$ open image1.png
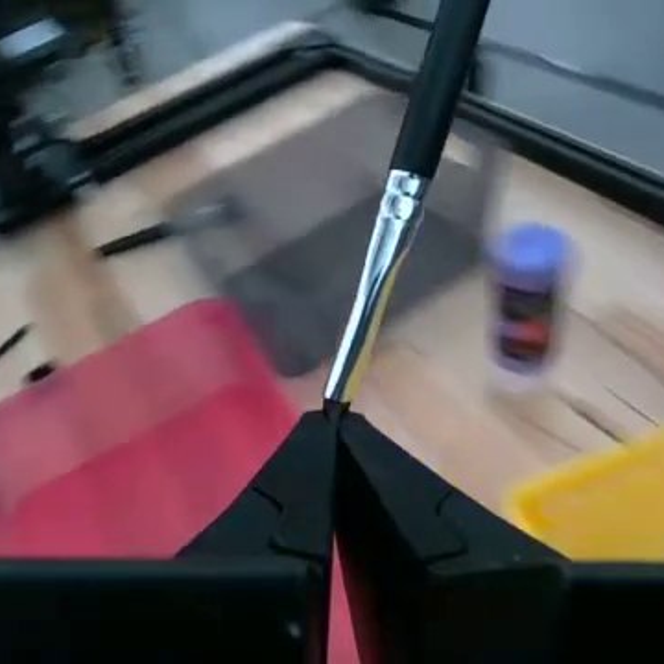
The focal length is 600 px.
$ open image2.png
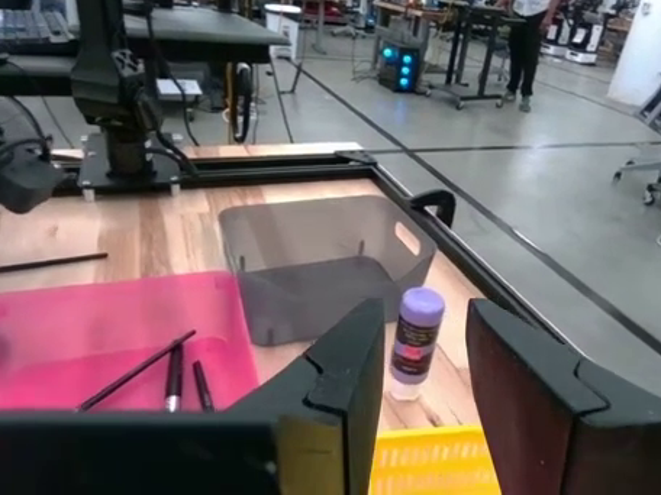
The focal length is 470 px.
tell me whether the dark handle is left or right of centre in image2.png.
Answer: right
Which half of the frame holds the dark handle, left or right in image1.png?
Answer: right
